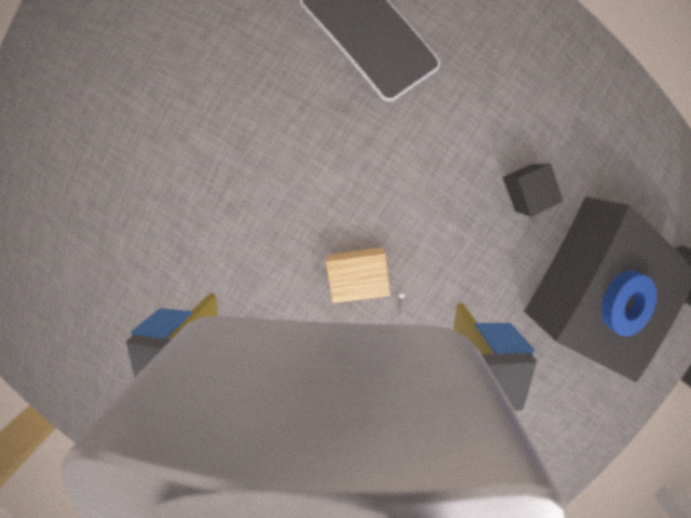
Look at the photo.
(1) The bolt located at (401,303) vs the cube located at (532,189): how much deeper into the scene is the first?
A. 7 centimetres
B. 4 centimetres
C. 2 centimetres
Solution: A
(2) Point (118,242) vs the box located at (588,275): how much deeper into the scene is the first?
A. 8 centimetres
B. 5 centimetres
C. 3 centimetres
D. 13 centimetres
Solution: A
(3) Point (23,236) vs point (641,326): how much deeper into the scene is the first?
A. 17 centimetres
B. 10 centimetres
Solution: B
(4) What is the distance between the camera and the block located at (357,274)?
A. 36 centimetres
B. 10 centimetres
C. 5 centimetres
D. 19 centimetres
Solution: A
